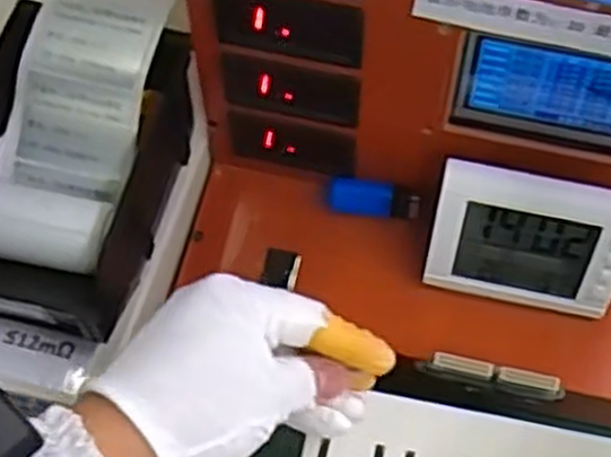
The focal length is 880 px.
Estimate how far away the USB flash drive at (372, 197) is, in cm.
54.5
